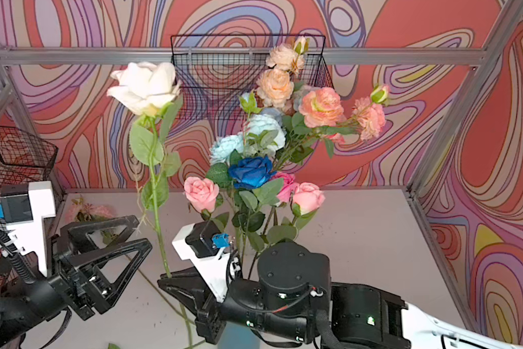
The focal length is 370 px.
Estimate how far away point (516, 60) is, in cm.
86.6
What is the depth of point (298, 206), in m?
0.629
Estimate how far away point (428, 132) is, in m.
1.137
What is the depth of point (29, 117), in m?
1.044
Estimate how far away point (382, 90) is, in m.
0.626
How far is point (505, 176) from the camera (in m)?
0.880
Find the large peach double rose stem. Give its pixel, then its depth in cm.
(322, 114), 67.1 cm
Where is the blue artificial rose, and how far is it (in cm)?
(256, 182), 58.8 cm
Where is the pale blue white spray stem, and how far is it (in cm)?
(261, 133), 63.6 cm
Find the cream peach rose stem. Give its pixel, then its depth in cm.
(275, 85), 72.3 cm
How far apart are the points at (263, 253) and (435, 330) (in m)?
0.206
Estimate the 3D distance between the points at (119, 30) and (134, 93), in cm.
60.8
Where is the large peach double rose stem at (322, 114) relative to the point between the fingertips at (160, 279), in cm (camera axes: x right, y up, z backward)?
26.4, 27.4, -16.4
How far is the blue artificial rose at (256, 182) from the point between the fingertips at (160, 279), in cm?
21.4
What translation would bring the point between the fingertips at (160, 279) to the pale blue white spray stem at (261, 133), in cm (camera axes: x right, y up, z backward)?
15.1, 23.1, -13.0
